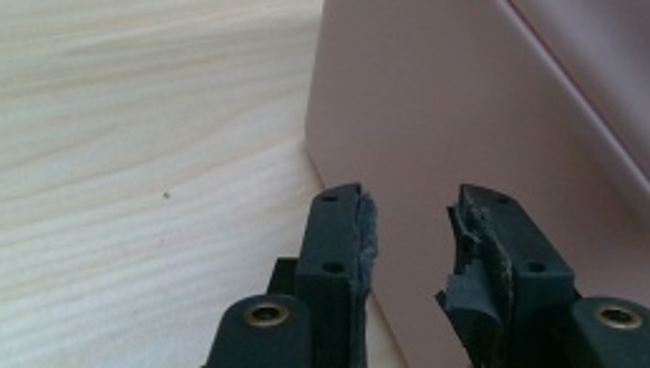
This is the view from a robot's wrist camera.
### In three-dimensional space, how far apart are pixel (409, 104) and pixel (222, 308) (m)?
0.096

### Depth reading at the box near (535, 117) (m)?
0.092

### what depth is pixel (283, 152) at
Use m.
0.234

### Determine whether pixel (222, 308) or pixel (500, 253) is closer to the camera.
pixel (500, 253)

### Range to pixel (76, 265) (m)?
0.191

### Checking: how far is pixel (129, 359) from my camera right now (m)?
0.175

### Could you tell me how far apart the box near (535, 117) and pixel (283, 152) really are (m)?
0.152

